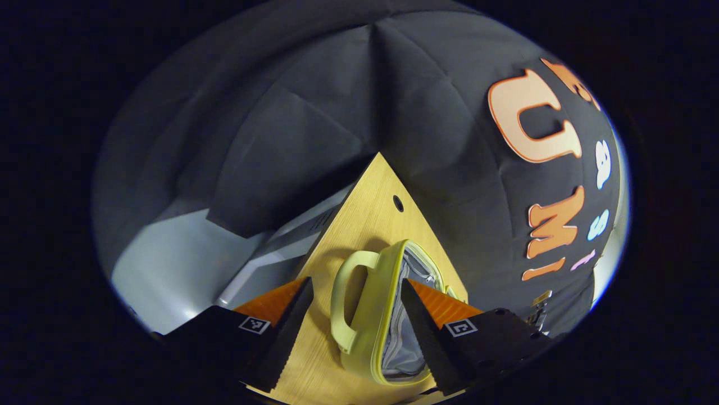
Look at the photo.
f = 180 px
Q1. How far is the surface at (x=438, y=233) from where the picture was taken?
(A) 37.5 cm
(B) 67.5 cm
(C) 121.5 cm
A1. B

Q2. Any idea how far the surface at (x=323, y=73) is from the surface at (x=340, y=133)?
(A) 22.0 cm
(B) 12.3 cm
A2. A

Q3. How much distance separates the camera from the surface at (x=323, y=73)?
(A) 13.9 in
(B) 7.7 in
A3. A

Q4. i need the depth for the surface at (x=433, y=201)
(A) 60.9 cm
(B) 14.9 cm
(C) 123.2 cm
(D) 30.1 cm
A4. A

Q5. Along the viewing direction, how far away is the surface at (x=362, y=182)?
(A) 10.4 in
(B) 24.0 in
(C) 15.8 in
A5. C

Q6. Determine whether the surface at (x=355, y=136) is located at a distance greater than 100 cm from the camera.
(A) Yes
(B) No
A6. B

